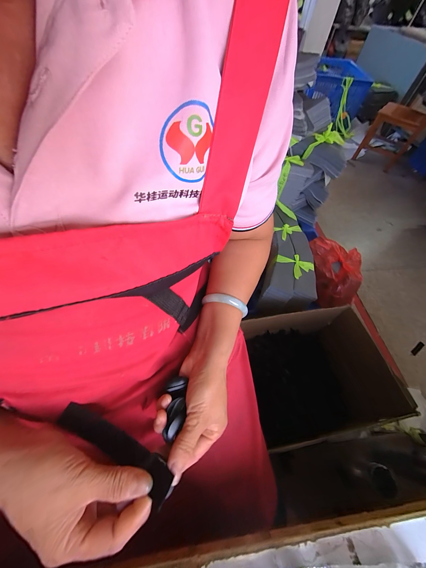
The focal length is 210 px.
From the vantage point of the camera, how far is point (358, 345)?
76.7 centimetres

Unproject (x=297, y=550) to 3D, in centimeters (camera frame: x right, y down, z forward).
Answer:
(8.3, 26.2, 20.6)

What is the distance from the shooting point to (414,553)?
0.209 m

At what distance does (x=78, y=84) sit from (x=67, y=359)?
8.26 inches

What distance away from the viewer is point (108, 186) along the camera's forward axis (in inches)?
5.66

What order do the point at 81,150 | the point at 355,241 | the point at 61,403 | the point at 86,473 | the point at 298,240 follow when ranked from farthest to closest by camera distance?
the point at 355,241 > the point at 298,240 > the point at 61,403 > the point at 86,473 > the point at 81,150

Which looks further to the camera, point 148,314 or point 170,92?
point 148,314

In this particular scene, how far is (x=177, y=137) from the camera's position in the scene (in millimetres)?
137

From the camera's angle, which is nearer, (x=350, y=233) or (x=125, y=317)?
(x=125, y=317)

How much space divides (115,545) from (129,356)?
0.143 meters

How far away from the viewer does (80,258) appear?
0.142 meters

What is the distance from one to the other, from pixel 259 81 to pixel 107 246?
0.504 feet

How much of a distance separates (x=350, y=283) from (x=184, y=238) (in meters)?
0.987

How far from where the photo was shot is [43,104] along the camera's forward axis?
92mm

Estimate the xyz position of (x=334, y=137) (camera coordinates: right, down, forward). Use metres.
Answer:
(0.645, -0.782, 1.115)

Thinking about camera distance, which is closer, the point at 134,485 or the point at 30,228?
the point at 30,228

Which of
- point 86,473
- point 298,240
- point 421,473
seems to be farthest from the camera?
point 298,240

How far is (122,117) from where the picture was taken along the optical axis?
0.423ft

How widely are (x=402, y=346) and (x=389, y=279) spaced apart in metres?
0.477

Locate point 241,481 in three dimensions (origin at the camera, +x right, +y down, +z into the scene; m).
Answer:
(0.037, 0.261, 0.277)

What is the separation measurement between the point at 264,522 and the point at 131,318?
0.303 meters

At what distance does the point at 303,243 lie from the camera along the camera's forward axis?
100.9 centimetres

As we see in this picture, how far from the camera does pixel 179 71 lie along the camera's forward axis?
126 mm
